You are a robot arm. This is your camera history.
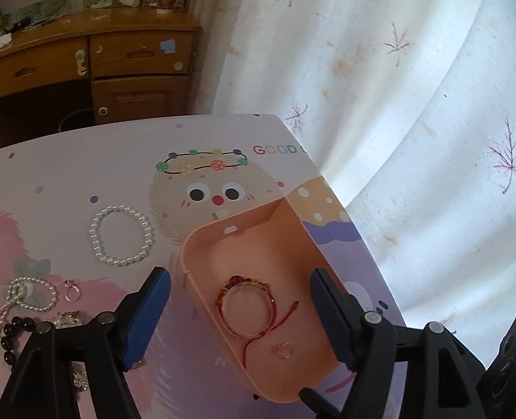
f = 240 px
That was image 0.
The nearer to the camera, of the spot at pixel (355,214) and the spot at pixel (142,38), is the spot at pixel (355,214).
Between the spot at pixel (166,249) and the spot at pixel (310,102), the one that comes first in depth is the spot at pixel (166,249).
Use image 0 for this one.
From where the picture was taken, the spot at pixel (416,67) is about 23.2 centimetres away.
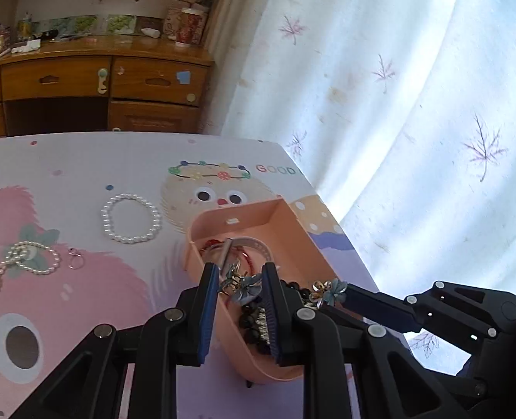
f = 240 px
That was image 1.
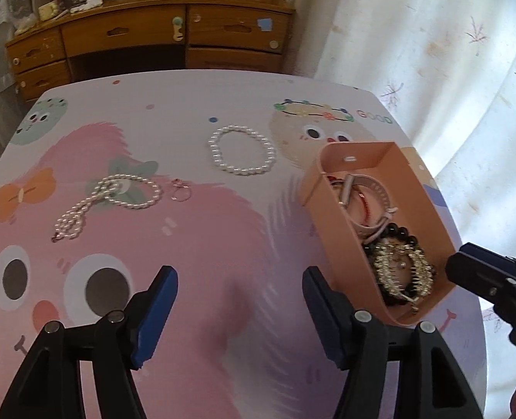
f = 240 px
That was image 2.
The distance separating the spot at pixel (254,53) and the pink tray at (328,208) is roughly 75.5 centimetres.
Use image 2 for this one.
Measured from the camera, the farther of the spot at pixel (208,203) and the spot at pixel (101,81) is the spot at pixel (101,81).
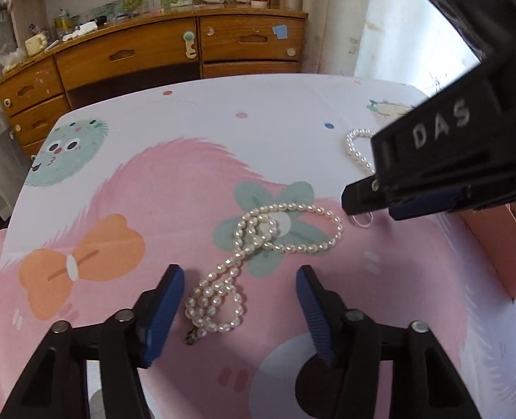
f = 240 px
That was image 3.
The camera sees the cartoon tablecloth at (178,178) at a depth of 17.3 centimetres.
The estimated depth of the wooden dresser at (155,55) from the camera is 57.3 centimetres.
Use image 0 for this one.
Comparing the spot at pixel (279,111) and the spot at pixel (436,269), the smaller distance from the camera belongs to the spot at pixel (436,269).
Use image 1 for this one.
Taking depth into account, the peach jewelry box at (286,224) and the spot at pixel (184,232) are 12.3 centimetres apart.
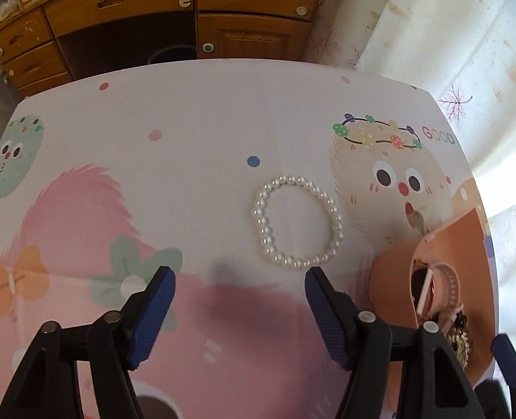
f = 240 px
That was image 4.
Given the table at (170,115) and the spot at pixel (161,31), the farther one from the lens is the spot at pixel (161,31).
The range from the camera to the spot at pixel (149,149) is 18.6 centimetres.
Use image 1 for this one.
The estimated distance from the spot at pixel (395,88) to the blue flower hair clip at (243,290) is 38.4 centimetres.
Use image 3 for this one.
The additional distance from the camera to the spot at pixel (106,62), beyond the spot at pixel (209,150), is 33.8 centimetres.
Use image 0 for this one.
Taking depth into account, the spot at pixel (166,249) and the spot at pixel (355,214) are 27.2 centimetres apart.
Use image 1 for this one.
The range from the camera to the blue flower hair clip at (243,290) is 13.1 centimetres.
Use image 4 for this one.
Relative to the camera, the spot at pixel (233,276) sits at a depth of 16.2 centimetres.
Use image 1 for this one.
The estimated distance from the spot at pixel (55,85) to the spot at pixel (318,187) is 90.3 centimetres.
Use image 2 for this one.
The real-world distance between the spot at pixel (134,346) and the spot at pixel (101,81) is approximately 41.9 centimetres.
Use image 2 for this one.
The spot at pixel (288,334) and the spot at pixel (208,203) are 13.4 centimetres apart.
